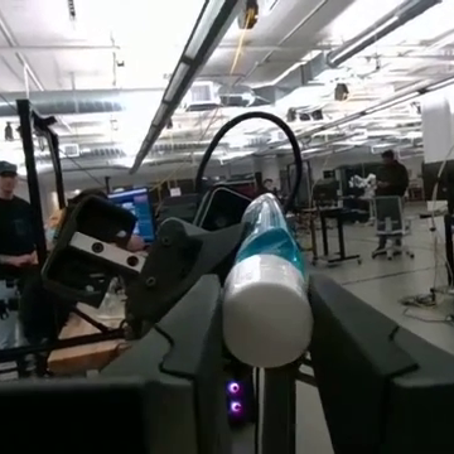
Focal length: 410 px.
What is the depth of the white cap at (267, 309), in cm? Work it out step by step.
Actual size ≈ 2.7 cm
Edge pixels: (267, 255), (267, 367)
Size in pixels = 367 - 255 = 112 px
Distance = focal length * actual size / size in pixels = 410 * 2.7 / 112 = 9.9 cm
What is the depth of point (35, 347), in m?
1.69
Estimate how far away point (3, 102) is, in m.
4.81
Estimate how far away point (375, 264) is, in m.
5.96
